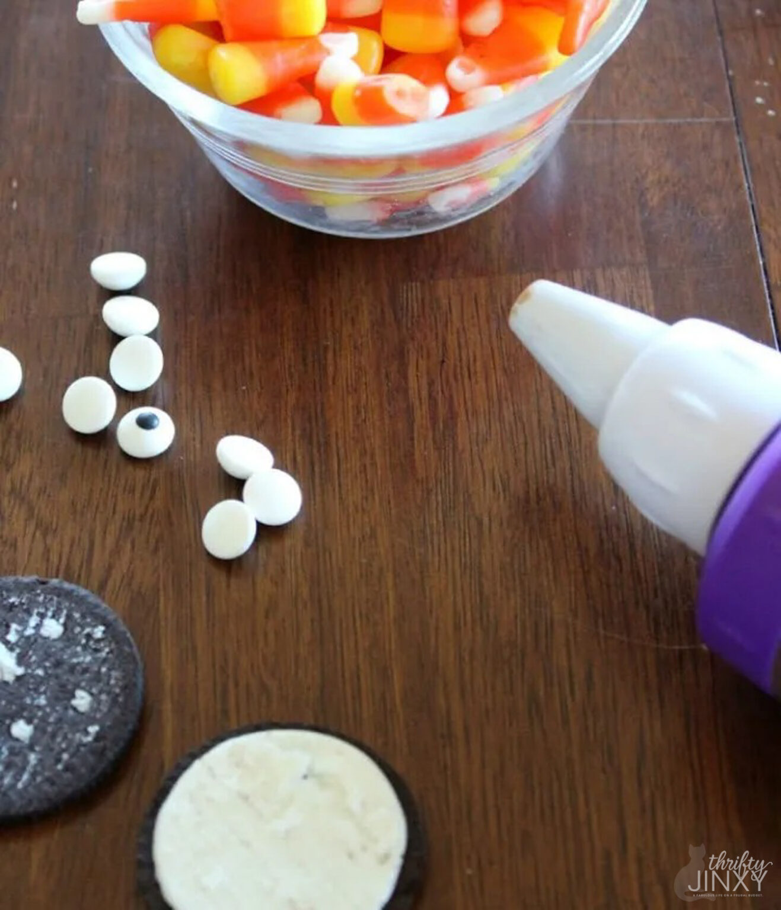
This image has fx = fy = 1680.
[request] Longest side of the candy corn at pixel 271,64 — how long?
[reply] approx. 2.6 cm
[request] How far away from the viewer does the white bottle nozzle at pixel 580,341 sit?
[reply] approx. 27.9 cm
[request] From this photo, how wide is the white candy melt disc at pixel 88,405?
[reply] approx. 1.0 cm
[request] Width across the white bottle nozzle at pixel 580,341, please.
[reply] approx. 1.6 cm
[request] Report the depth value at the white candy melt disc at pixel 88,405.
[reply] approx. 30.2 cm
